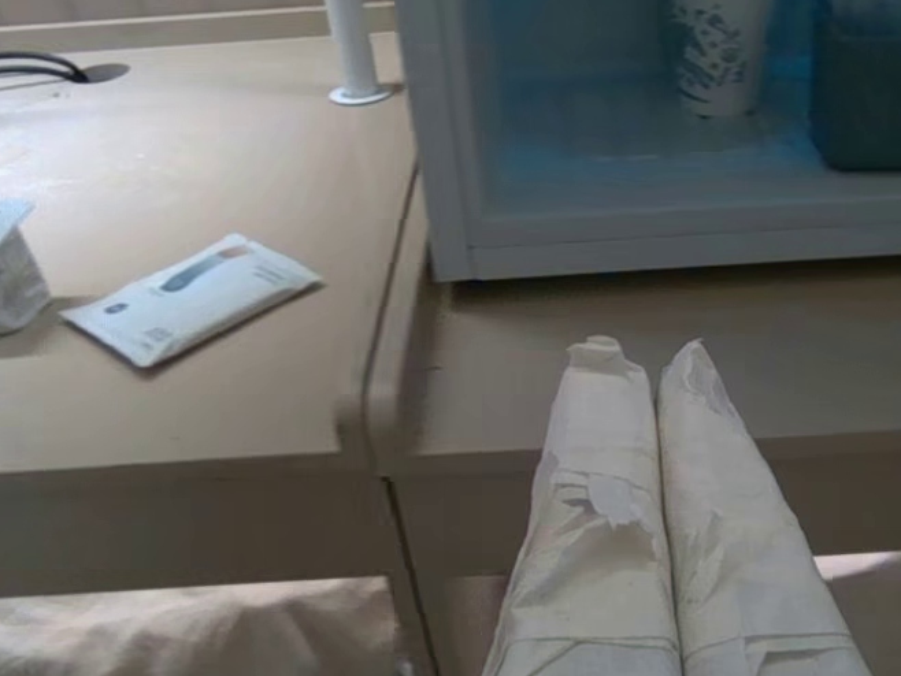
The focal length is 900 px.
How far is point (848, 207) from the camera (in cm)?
49.8
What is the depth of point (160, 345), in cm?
48.9
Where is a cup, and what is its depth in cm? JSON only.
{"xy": [725, 40], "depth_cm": 54.0}
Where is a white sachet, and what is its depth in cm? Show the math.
Location: (237, 279)
Edges: (103, 341), (285, 257)
Size in pixels = √((285 - 103)² + (341 - 257)²) = 200 px
Real size ≈ 11.8 cm
Distance from the camera = focal length × real size / size in pixels = 900 × 11.8 / 200 = 53.1 cm
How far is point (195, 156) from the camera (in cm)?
70.6
